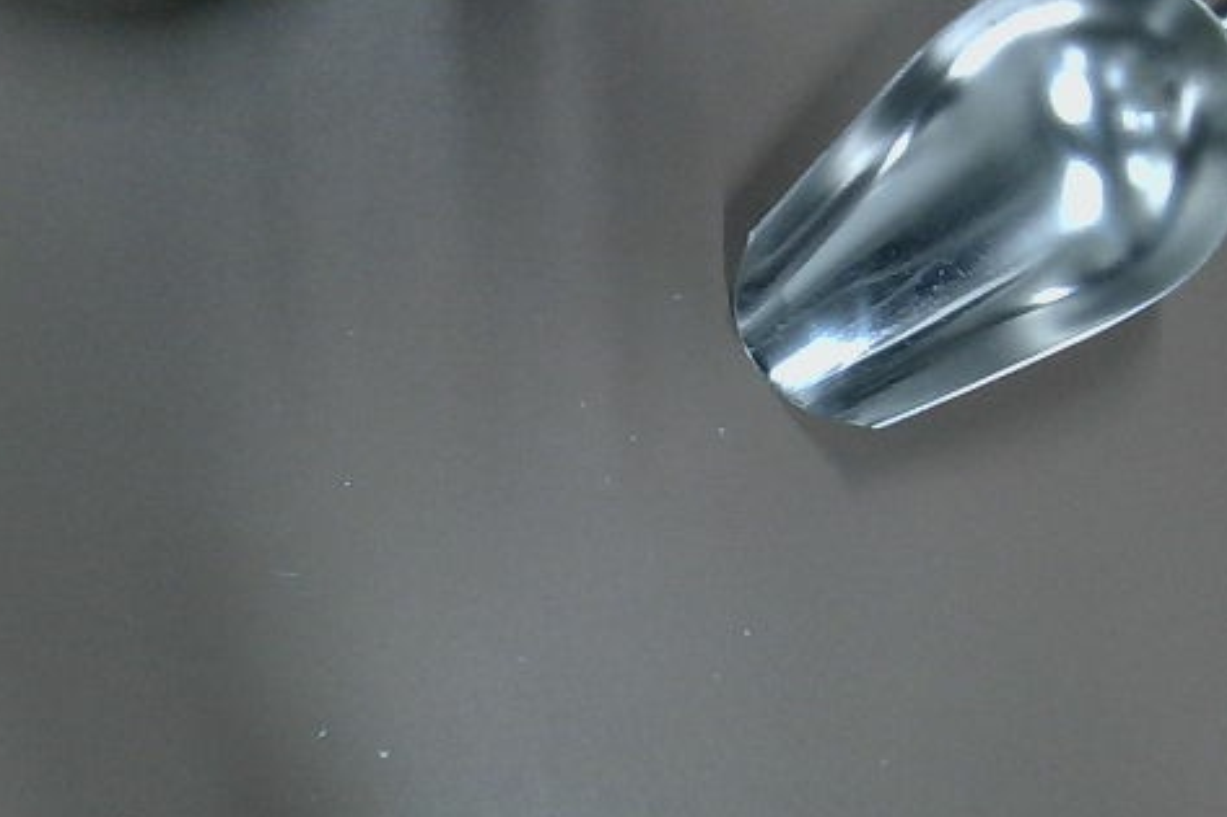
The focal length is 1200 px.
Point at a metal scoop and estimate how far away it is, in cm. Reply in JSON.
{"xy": [1049, 164], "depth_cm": 34.9}
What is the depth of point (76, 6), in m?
0.346
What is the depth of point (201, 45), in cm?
34.9
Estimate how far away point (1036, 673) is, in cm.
38.5
